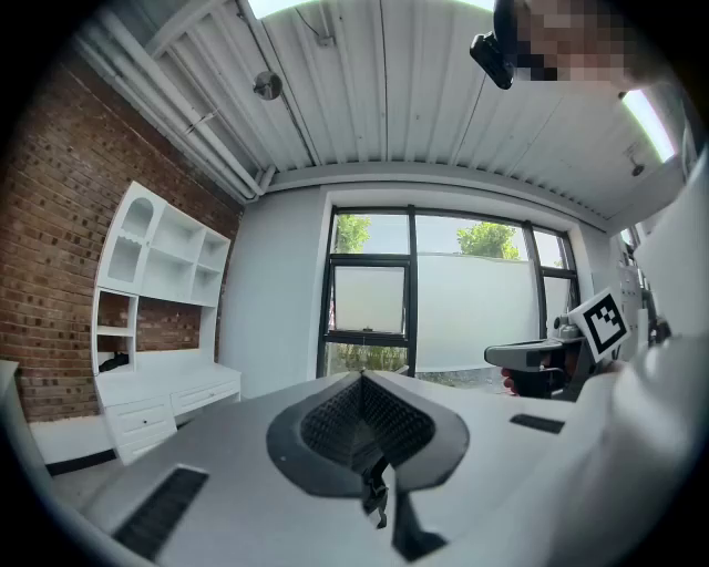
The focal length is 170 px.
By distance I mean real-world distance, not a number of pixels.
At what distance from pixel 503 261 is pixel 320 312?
7.075 ft

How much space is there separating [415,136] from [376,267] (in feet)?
4.52

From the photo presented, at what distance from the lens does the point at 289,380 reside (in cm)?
132.1

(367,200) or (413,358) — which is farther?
(367,200)

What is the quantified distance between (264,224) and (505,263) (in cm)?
285.2

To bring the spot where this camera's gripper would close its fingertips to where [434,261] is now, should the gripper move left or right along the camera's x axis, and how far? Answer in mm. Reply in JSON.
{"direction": "right", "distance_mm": 821}

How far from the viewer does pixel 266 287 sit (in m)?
1.54

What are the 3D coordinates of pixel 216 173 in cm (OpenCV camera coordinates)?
(-137.3, -109.5, 115.7)

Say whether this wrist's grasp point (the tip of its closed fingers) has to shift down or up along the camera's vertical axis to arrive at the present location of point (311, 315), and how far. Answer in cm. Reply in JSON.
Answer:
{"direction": "down", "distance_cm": 21.5}

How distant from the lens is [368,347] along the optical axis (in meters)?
1.66

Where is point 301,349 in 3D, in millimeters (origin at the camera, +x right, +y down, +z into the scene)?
(-485, 563, 1370)

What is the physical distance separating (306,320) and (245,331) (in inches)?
27.73

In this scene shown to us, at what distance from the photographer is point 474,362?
142.8 centimetres

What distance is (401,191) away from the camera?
157.6 centimetres

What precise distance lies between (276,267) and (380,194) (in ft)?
4.38

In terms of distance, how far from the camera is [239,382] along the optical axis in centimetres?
106.6

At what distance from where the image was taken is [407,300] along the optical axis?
5.379 feet

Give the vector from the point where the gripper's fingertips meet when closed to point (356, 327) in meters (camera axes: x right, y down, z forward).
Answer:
(-0.021, 0.400, 1.651)

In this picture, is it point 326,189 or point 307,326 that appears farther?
point 326,189

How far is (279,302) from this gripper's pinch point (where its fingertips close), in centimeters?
156.8

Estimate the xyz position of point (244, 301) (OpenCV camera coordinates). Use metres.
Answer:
(-1.179, 0.174, 1.548)

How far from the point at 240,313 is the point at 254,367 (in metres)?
0.56

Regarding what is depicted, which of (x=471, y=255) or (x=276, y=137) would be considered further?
(x=471, y=255)

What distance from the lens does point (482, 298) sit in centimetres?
155.2

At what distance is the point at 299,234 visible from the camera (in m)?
1.62
